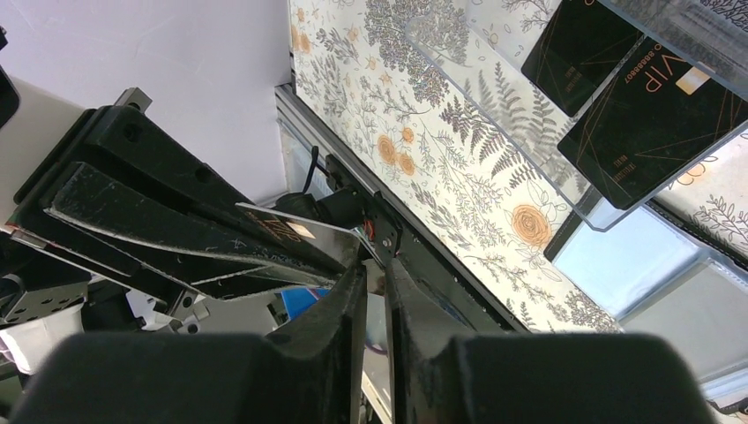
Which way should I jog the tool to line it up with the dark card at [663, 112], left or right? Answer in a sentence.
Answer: With respect to the fingers, the dark card at [663, 112] is located on the right.
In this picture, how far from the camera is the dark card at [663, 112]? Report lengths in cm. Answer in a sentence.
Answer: The dark card at [663, 112] appears at a camera distance of 18.6 centimeters.
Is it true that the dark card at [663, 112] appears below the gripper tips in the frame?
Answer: No.
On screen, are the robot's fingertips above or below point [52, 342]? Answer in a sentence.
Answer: The robot's fingertips appear above point [52, 342] in the picture.
